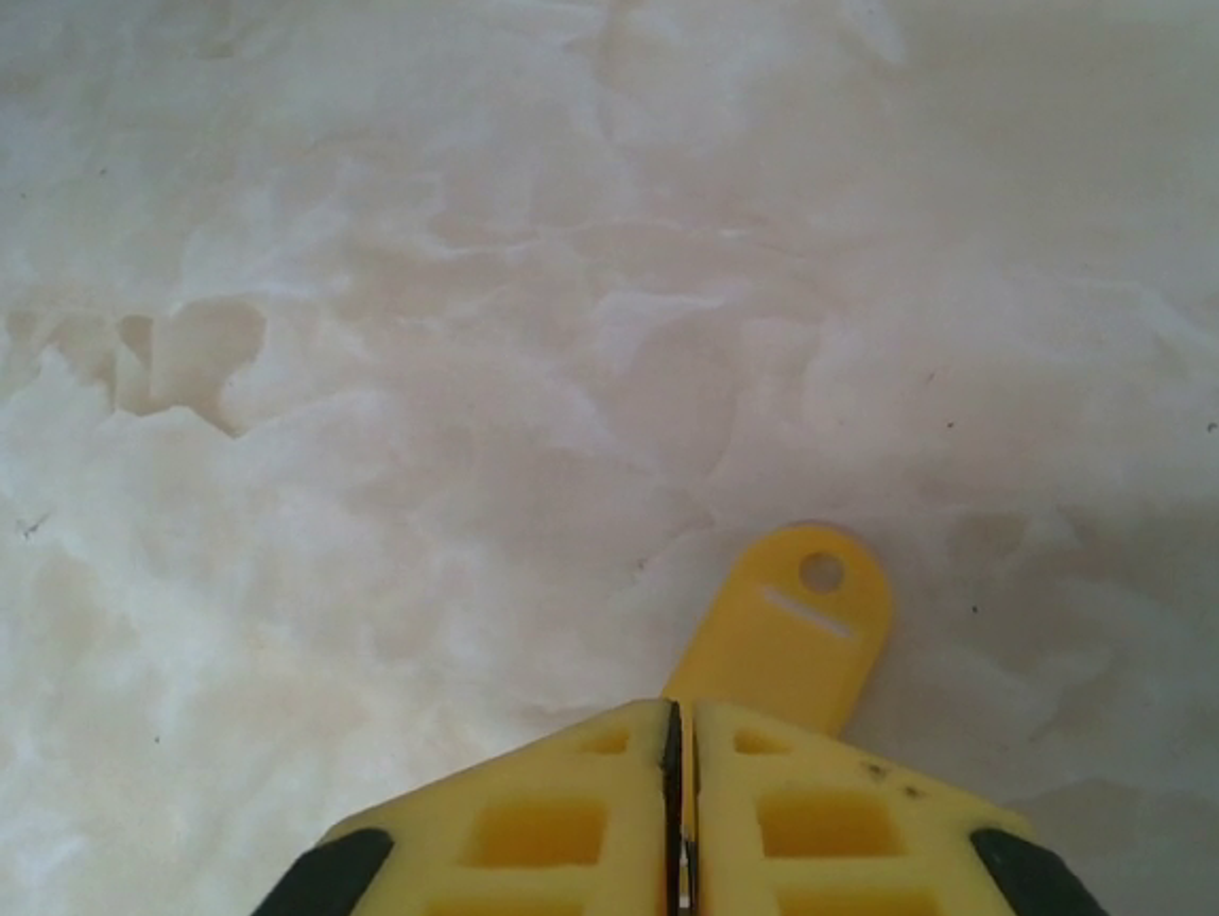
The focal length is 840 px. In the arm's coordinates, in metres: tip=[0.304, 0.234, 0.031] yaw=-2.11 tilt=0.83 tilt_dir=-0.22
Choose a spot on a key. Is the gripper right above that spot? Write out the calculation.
Key: at (795, 625)
Where the gripper would land: (736, 736)
Offset right in the picture: about 0.009 m
Offset up in the picture: about 0.015 m
Picture right, in the arm's axes = (cos(yaw), sin(yaw)) = (cos(-2.11), sin(-2.11)) = (-0.513, -0.858)
Picture up, in the arm's axes = (-sin(yaw), cos(yaw)) = (0.858, -0.513)
Move = offset right * picture right + offset up * picture up = 0.009 * (-0.513, -0.858) + 0.015 * (0.858, -0.513) = (0.008, -0.015) m
New position = tip + move = (0.304, 0.234) + (0.008, -0.015) = (0.312, 0.219) m
Distance to move = sqrt(0.008^2 + (-0.015)^2) = 0.017 m
Lined up (within 0.02 m)? 0.017 < 0.02, so yes
